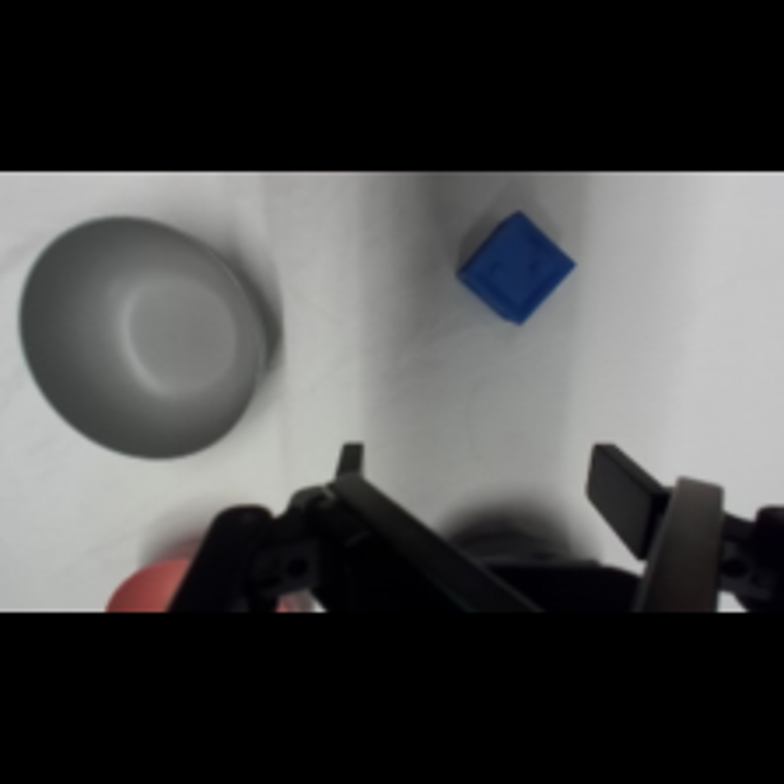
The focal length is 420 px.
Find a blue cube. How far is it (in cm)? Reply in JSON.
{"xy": [516, 267], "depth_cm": 29.4}
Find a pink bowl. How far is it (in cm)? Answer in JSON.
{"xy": [159, 586], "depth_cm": 39.9}
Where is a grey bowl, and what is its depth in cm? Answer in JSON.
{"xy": [145, 337], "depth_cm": 35.7}
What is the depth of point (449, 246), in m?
0.34
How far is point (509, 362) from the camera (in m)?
0.36
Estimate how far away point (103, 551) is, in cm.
41.6
